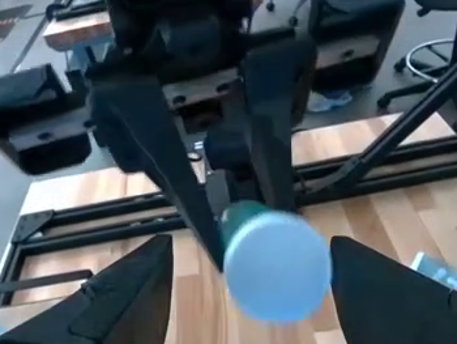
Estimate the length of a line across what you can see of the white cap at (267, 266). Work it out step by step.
Real span ≈ 2.5 cm
Edges: (225, 266), (330, 266)
Span in the image = 330 − 225 = 105 px
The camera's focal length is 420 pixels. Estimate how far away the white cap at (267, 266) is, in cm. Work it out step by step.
Distance = focal length × real span ÷ span in the image = 420 × 2.5 ÷ 105 = 10.0 cm
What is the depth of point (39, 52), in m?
3.42
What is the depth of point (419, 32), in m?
2.63
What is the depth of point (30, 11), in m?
4.35
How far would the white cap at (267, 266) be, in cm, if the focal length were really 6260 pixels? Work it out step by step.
Distance = focal length × real span ÷ span in the image = 6260 × 2.5 ÷ 105 = 149.0 cm
